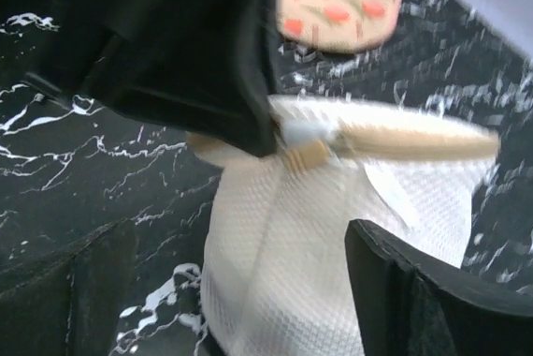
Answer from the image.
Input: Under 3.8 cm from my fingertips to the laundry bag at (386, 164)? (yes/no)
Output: no
